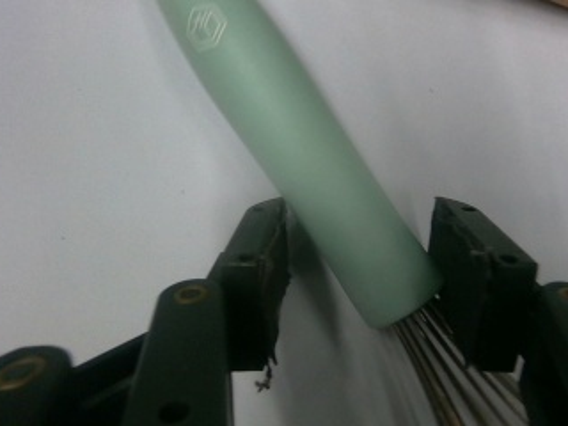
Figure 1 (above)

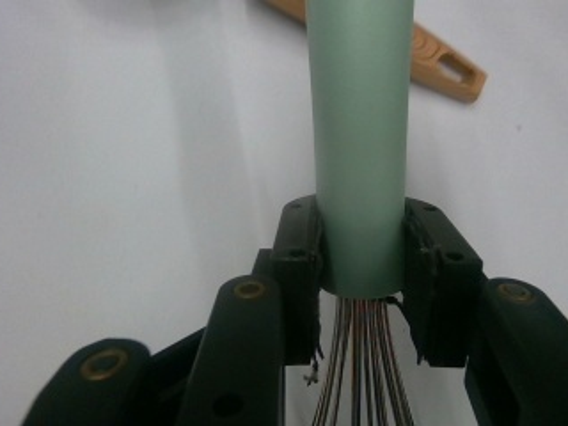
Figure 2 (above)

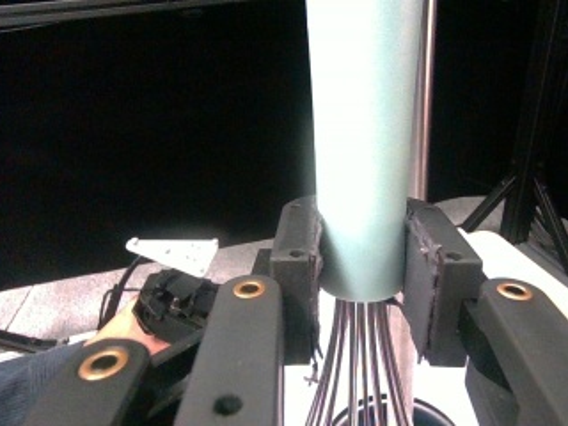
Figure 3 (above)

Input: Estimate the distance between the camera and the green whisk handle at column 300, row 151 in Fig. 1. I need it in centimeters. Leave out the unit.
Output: 10.2
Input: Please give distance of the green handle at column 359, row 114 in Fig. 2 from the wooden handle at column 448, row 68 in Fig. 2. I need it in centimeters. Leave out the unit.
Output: 12.1
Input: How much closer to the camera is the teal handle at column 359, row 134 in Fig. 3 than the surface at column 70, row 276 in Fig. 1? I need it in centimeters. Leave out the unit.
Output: 3.1
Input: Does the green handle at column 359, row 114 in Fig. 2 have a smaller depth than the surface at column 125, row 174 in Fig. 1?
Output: yes
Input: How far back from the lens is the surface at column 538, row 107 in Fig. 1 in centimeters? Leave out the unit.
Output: 11.5
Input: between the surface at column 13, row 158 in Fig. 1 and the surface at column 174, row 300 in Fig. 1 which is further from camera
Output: surface at column 13, row 158 in Fig. 1
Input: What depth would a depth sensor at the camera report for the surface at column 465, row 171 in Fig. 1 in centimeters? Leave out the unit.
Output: 11.4
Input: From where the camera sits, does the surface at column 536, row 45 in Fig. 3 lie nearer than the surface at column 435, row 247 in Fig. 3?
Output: no
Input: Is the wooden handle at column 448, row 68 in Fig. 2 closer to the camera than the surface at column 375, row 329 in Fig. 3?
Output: no
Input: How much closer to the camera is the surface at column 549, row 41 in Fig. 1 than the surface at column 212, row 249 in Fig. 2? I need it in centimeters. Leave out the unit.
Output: 4.2
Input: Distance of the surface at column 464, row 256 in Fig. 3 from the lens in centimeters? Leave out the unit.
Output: 7.3
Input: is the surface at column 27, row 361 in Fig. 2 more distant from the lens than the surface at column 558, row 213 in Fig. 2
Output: no
